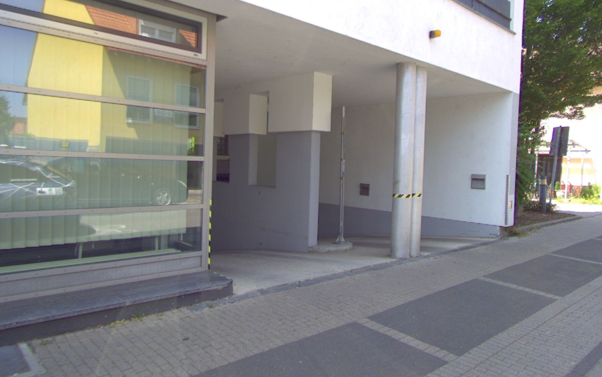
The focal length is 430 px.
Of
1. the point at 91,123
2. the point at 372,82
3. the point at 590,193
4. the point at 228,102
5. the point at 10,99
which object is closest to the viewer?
the point at 10,99

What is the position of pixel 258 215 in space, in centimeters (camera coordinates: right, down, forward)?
(-92, 54, 910)

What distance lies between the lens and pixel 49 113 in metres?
3.72

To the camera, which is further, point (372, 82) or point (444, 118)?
point (444, 118)

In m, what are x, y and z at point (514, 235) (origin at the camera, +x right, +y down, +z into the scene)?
(4.60, 0.97, 9.73)

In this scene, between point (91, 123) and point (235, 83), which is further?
point (235, 83)

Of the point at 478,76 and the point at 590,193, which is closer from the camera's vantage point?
the point at 478,76

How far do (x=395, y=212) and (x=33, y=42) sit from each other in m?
5.39

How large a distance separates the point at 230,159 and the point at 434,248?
4656mm

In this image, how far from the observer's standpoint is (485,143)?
9.58 metres

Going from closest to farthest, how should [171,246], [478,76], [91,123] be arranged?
[91,123] → [478,76] → [171,246]

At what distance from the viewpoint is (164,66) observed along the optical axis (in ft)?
15.3

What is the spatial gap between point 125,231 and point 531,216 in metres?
11.5

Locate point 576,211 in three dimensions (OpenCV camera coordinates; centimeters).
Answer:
(924, 72, 1528)

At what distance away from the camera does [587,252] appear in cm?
799

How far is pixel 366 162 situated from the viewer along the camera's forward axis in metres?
11.9

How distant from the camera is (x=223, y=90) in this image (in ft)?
32.0

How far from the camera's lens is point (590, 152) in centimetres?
2115

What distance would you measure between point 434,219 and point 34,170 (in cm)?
880

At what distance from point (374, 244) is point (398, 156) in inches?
88.1

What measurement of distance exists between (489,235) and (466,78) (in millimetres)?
3384

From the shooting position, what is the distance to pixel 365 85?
9.14 m

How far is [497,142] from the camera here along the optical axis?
31.0 ft
